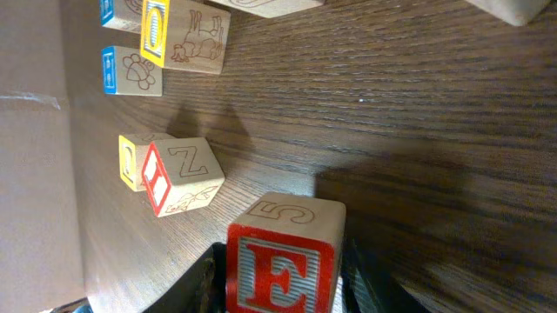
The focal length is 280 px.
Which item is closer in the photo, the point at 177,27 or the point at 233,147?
the point at 177,27

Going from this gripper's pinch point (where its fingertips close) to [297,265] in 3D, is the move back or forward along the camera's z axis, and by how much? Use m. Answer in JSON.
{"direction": "back", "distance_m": 0.022}

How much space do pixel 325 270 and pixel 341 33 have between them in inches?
2.88

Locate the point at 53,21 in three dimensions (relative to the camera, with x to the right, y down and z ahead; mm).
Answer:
(-379, -228, 470)

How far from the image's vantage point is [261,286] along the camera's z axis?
0.253 feet

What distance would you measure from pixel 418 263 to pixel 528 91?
0.170 ft

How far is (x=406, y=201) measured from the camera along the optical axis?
0.271 feet

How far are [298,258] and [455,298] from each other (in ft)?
0.146

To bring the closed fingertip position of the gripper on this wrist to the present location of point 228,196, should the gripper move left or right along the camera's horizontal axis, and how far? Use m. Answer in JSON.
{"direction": "left", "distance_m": 0.026}

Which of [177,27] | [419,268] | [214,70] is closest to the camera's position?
[419,268]

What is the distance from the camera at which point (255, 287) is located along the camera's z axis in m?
0.078

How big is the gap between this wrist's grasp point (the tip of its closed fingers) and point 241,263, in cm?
2.0

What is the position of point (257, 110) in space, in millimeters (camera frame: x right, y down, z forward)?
(-10, -21, 127)

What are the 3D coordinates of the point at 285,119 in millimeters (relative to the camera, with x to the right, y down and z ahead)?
(3, -15, 115)

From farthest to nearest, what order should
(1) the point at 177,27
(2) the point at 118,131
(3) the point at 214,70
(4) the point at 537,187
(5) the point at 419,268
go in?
1. (2) the point at 118,131
2. (3) the point at 214,70
3. (1) the point at 177,27
4. (5) the point at 419,268
5. (4) the point at 537,187

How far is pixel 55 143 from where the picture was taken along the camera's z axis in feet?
1.648

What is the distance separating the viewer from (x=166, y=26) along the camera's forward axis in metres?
0.118

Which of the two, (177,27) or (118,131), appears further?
(118,131)

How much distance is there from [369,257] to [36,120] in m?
0.605

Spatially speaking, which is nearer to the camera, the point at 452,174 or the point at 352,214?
the point at 452,174

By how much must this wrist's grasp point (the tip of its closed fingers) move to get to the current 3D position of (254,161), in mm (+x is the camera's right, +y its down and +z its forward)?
(-11, -32, 37)

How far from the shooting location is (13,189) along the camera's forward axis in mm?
478

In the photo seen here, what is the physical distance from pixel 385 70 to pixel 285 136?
0.156 ft

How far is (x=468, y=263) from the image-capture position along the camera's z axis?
0.072 metres

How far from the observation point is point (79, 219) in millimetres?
536

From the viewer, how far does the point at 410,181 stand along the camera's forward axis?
8.1 centimetres

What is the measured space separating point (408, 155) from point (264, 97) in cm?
6.6
